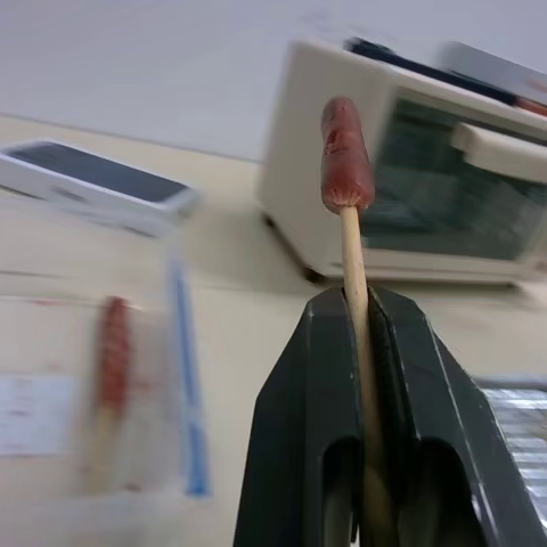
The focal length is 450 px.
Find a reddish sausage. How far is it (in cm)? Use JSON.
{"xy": [344, 156], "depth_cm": 12.6}
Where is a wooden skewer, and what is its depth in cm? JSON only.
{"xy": [353, 256], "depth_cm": 10.1}
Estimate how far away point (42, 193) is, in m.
0.402
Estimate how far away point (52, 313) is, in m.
0.271
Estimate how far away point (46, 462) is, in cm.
19.5
